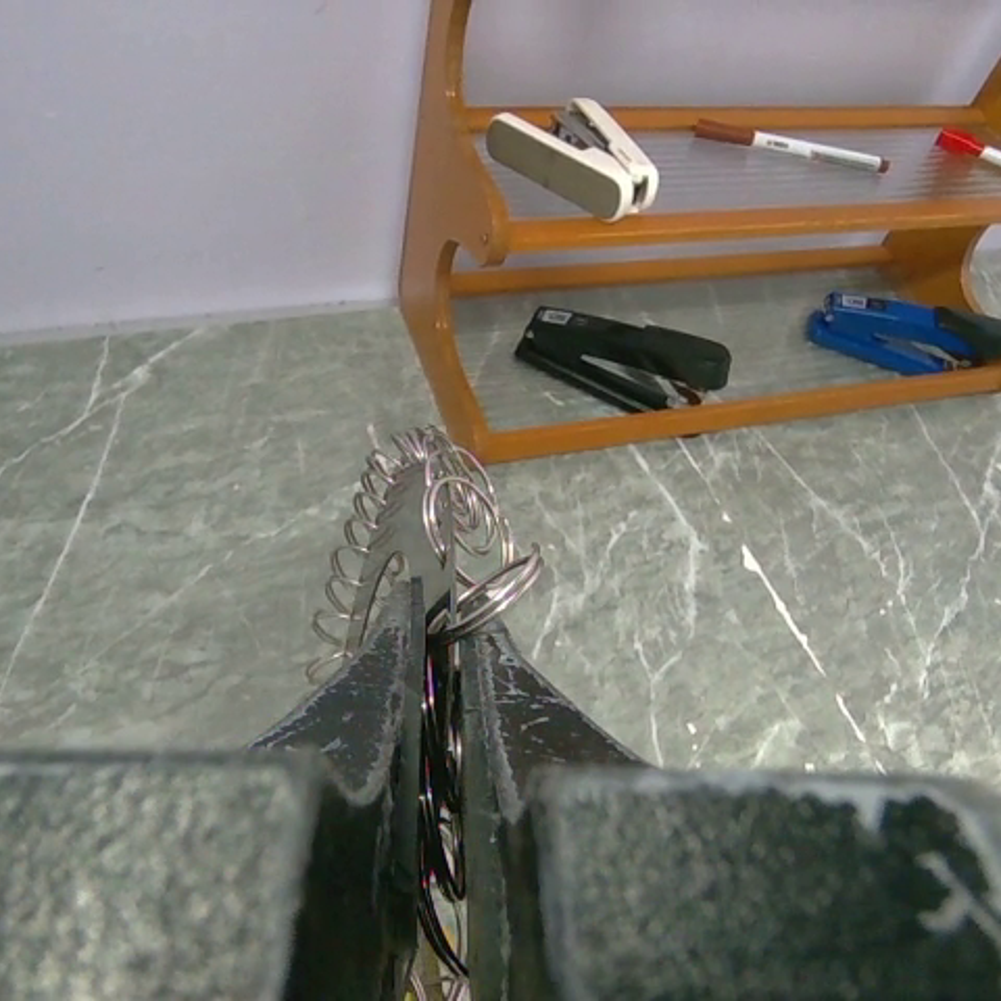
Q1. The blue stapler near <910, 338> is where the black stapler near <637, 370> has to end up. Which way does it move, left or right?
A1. Right.

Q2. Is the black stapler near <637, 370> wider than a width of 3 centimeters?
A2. Yes.

